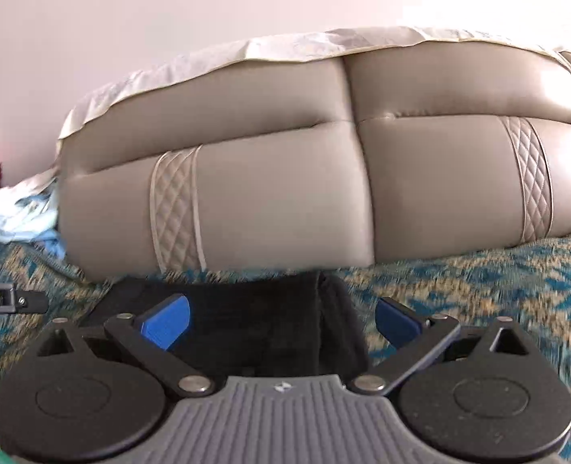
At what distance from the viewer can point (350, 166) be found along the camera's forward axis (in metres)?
0.485

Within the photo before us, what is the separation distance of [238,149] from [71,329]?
18.27 inches

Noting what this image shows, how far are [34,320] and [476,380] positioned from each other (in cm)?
61.2

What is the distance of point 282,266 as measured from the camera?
0.490 meters

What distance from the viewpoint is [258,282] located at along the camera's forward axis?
1.118 feet

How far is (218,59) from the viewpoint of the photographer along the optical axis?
506 millimetres

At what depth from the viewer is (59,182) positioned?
594 mm

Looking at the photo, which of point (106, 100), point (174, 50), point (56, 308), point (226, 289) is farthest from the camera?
point (174, 50)

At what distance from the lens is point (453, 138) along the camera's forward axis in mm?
453

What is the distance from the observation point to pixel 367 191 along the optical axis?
19.24 inches

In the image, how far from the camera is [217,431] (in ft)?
0.143

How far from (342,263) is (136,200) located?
38.4cm

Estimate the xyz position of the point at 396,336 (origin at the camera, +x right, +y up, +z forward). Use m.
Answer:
(0.042, -0.040, 0.105)

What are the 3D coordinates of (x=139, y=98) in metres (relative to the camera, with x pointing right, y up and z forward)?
(-0.300, 0.272, 0.520)

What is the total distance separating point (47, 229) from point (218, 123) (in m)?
0.471

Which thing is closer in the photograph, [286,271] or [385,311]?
[385,311]

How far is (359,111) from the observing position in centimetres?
51.7

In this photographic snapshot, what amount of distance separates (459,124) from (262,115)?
36.5 cm

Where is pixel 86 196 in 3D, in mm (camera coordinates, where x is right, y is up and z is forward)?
(-423, 72, 537)

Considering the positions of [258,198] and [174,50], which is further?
[174,50]

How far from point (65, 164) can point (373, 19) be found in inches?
32.05

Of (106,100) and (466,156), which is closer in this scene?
(466,156)

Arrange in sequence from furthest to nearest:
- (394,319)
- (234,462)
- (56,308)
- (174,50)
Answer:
1. (174,50)
2. (56,308)
3. (394,319)
4. (234,462)
